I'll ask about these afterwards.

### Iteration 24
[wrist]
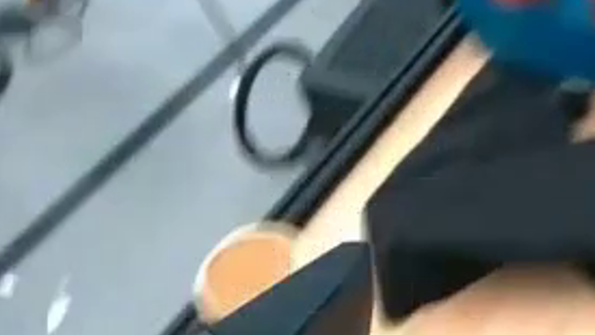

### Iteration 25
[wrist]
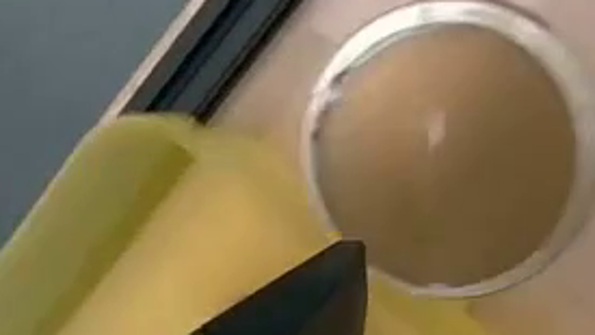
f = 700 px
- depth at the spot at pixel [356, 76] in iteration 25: 0.13 metres
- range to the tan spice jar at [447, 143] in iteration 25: 0.13 metres
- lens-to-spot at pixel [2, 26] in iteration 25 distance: 1.30 metres
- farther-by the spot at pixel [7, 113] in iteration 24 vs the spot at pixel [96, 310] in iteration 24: 0.54 metres
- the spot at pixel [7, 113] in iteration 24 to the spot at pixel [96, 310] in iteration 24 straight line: 0.81 metres
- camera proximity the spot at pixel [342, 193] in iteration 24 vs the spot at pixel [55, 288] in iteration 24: The spot at pixel [342, 193] in iteration 24
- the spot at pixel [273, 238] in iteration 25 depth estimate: 0.26 metres
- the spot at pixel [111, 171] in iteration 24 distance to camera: 1.93 metres
